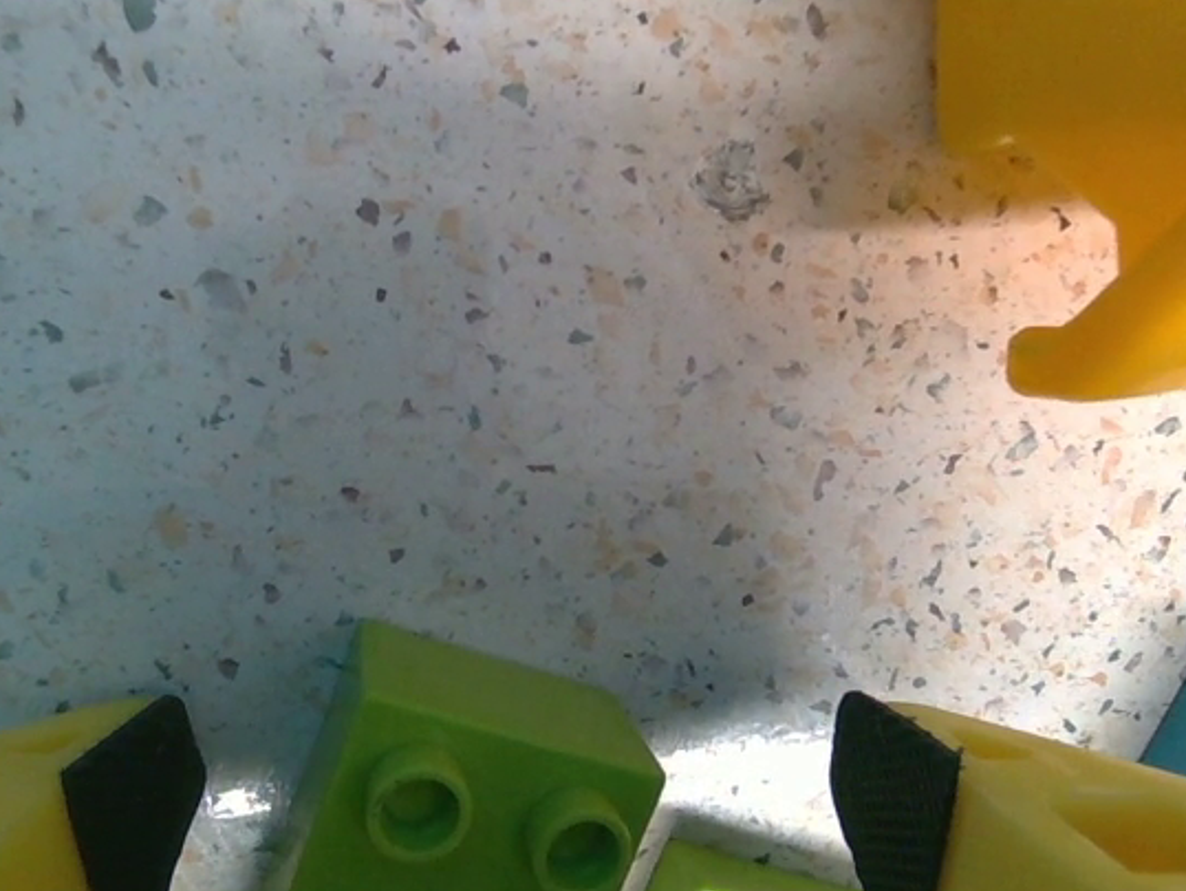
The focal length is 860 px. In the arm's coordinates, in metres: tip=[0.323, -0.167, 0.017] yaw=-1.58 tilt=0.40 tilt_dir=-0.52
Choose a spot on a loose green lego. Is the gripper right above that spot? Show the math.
Loose green lego: at (468, 806)
Spot straight below the gripper: (511, 744)
Error right in the image ≈ -0.007 m
Error up in the image ≈ 0.001 m
Image right, in the arm's axes = (cos(yaw), sin(yaw)) = (cos(-1.58), sin(-1.58)) = (-0.009, -1.000)
Image up, in the arm's axes = (-sin(yaw), cos(yaw)) = (1.000, -0.009)
Move = error right · image right + error up · image up = -0.007 · (-0.009, -1.000) + 0.001 · (1.000, -0.009) = (0.001, 0.007) m
New position = tip + move = (0.323, -0.167) + (0.001, 0.007) = (0.324, -0.160) m
Length of the move = √(0.001² + 0.007²) = 0.007 m
Lined up (within 0.02 m)? 0.007 < 0.02, so yes
